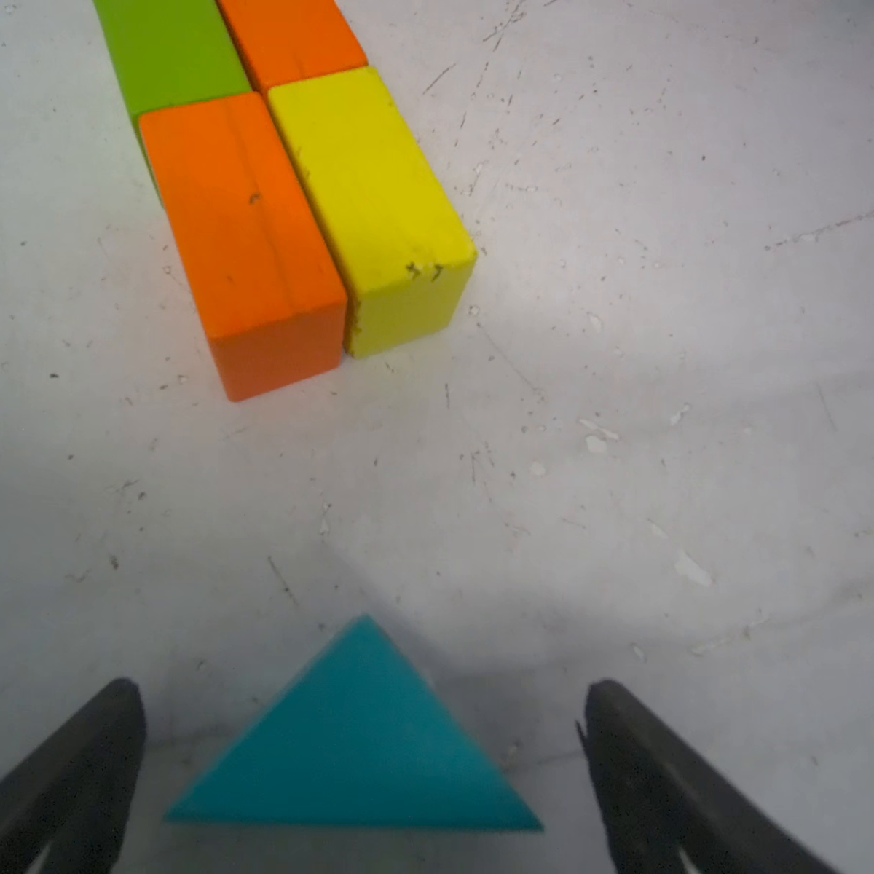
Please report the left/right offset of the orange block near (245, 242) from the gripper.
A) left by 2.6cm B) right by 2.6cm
A
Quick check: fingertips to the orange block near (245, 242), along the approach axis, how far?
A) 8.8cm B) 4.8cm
B
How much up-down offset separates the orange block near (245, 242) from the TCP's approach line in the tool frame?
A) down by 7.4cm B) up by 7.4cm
B
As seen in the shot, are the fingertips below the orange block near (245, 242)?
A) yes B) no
A
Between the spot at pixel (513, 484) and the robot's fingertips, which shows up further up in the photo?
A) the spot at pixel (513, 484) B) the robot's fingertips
A
